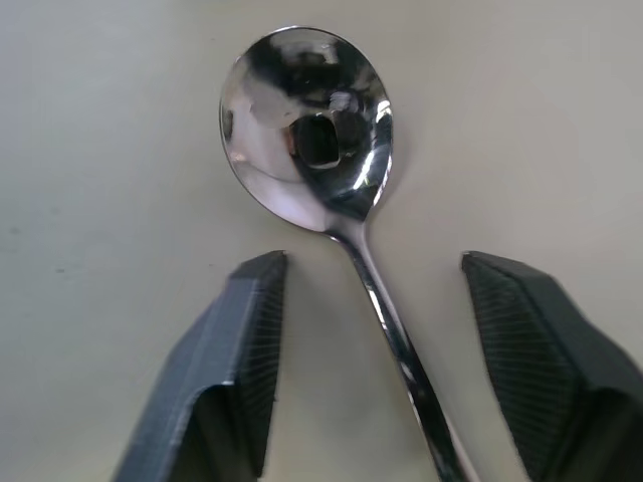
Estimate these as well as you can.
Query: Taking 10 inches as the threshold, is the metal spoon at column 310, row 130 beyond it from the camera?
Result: no
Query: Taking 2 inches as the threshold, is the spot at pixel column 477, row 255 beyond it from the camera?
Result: yes
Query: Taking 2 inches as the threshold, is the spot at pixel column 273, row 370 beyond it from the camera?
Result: yes
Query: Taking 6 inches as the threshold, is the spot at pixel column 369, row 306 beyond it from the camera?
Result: no
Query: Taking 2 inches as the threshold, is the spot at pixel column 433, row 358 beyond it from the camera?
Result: yes
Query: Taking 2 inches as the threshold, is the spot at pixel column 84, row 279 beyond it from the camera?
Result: yes
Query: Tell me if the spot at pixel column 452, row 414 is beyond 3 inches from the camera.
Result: yes
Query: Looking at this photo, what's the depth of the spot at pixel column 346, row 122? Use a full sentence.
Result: Looking through the camera, the spot at pixel column 346, row 122 is about 4.1 inches away.
